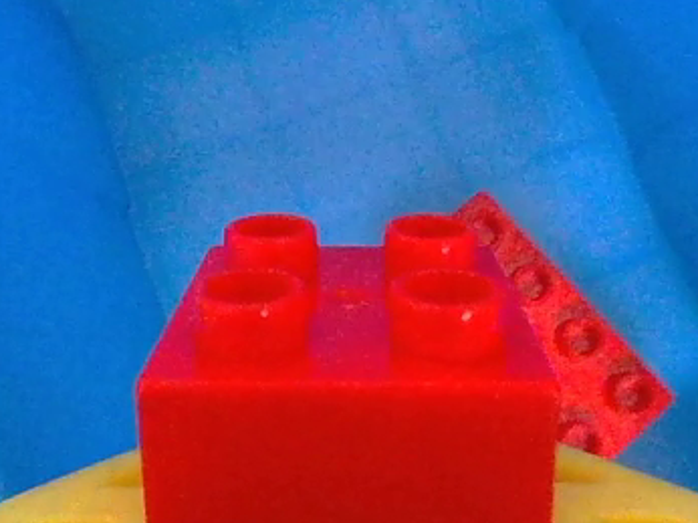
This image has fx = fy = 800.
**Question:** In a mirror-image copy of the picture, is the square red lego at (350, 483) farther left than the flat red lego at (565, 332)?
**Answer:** No.

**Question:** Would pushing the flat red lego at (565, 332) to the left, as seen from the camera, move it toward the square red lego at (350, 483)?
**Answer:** Yes.

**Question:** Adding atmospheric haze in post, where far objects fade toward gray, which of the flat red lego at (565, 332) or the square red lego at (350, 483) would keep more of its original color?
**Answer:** The square red lego.

